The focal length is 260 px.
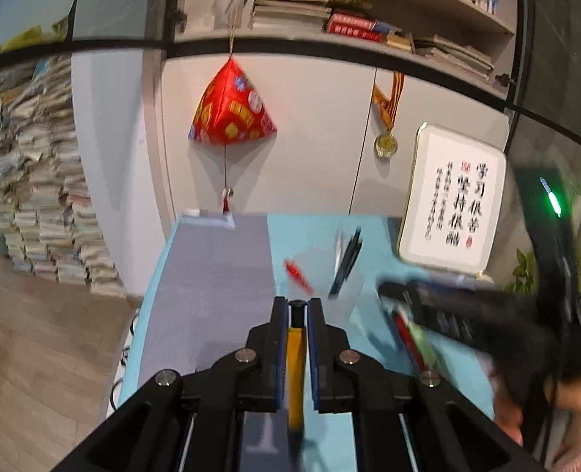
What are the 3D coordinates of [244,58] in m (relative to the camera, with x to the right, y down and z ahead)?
(-0.108, -0.401, 0.480)

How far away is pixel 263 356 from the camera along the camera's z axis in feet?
0.26

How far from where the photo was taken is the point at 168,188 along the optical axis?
661 millimetres

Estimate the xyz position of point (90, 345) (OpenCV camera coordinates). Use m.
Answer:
(-0.748, 0.400, 0.685)

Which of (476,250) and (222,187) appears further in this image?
(222,187)

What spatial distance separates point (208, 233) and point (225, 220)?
0.05 m

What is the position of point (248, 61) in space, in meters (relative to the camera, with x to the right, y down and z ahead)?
(-0.099, -0.394, 0.486)

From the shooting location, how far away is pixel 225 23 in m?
0.45

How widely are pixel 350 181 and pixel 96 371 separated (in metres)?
1.05

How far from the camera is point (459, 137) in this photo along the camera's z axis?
13.84 inches

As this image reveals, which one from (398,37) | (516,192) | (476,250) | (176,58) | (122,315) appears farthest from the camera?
(122,315)

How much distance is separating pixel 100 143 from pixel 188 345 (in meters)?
0.56

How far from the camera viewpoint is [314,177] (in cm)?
67.6

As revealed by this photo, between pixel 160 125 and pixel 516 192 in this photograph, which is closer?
pixel 160 125

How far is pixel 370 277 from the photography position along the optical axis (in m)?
0.37

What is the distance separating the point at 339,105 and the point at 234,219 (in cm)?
37.3

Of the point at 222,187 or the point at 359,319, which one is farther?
the point at 222,187

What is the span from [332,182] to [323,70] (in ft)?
0.99

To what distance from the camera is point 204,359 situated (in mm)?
249

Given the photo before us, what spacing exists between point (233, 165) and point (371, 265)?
43.3cm

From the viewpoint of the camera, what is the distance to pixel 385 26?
45.1cm

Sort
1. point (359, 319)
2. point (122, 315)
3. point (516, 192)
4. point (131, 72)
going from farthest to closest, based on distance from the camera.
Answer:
point (122, 315), point (516, 192), point (131, 72), point (359, 319)

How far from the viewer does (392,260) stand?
410 millimetres
